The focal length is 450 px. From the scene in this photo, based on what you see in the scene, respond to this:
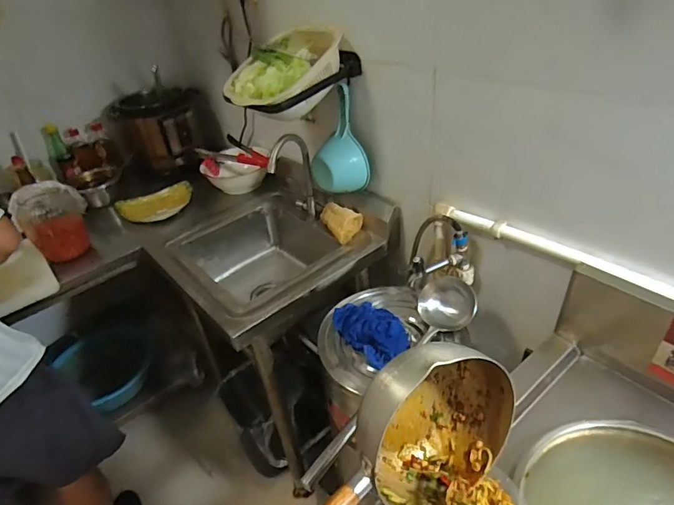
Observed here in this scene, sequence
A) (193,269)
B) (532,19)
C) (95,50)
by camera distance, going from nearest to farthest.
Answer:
(532,19) < (193,269) < (95,50)

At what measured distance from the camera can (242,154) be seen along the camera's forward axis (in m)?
1.436

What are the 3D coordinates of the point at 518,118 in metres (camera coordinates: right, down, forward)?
(0.329, -0.243, 0.814)

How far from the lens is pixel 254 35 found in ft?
3.953

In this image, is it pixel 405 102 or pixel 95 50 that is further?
pixel 95 50

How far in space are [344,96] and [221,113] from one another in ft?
2.082

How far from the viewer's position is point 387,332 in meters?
0.910

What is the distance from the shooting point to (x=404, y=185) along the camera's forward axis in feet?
3.454

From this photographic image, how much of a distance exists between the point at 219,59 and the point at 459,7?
944 millimetres

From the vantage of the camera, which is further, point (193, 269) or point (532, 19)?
point (193, 269)

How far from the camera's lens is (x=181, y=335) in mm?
1511

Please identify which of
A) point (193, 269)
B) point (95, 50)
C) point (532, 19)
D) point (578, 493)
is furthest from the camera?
point (95, 50)

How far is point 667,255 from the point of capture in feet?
2.257

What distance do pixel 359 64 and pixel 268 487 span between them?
1177 mm

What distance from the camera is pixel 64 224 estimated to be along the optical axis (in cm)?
110.9

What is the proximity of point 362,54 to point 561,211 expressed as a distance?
20.44 inches

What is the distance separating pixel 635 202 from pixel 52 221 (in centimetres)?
121.8

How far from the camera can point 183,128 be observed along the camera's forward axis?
1.451 metres

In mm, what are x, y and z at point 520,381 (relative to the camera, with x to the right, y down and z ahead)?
(343, 240, 836)

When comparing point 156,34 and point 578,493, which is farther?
point 156,34

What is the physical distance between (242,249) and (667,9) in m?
1.086

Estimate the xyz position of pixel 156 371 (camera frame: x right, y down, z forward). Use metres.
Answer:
(-0.601, 0.399, 1.496)

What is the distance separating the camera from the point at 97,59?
1.731 m
